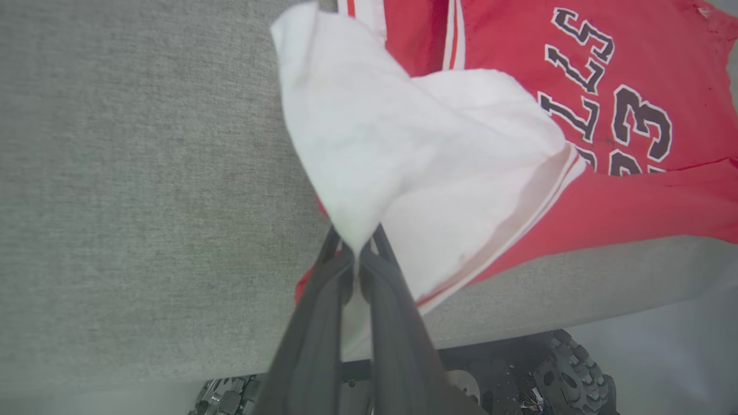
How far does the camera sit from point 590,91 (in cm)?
19.6

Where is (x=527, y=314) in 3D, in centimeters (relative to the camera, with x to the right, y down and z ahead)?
(11.7, 8.7, 20.4)

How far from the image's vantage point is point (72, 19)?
4.38 inches

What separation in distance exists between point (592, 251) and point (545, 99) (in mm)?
128

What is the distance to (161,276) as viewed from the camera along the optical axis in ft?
0.40

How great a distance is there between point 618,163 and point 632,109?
0.05 meters

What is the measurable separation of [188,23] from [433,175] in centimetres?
13.3

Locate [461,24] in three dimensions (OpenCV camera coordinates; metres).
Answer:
(0.052, -0.095, 0.156)

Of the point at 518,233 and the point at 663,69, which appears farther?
the point at 663,69

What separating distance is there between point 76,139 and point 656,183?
0.35 meters

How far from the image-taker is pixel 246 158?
0.13 meters

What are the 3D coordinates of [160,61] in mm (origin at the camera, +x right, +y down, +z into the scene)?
(-90, -58, 121)

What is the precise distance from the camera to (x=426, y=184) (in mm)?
144

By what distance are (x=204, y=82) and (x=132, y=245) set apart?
0.257 feet

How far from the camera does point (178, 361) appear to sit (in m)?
0.13

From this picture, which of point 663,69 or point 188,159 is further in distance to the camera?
point 663,69

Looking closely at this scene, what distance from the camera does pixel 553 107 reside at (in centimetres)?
18.2

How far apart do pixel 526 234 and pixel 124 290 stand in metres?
0.21

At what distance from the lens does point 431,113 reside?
130 mm

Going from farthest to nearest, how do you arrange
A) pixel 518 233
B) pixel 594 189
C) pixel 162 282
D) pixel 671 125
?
pixel 671 125 > pixel 594 189 > pixel 518 233 > pixel 162 282

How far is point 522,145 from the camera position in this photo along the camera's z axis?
159 mm

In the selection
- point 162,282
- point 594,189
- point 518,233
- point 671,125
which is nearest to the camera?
point 162,282

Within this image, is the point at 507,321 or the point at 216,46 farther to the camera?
the point at 507,321
